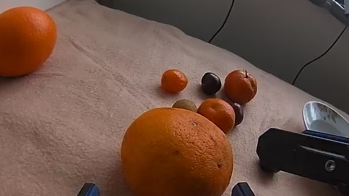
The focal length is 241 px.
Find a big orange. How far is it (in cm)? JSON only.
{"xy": [176, 159], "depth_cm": 12.4}
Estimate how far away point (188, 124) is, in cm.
13.9
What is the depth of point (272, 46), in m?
0.488
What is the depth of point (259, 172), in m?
0.215
